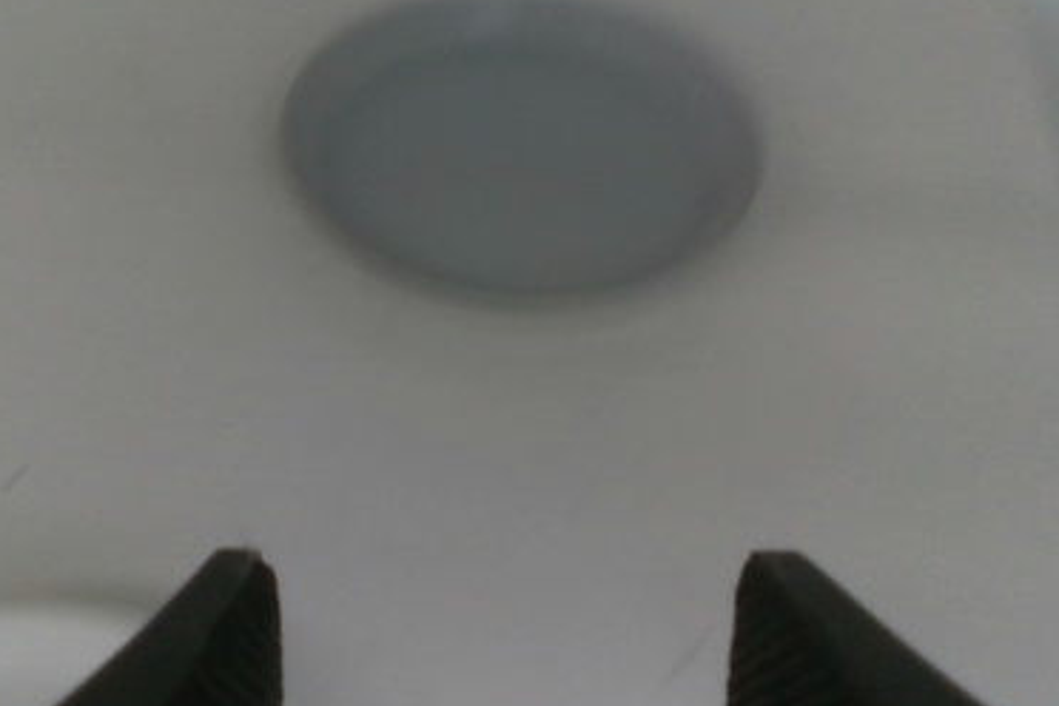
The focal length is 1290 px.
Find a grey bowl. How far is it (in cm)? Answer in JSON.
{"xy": [525, 143], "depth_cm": 50.0}
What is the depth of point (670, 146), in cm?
49.9
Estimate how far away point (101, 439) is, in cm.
41.9
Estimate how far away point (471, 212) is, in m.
0.479
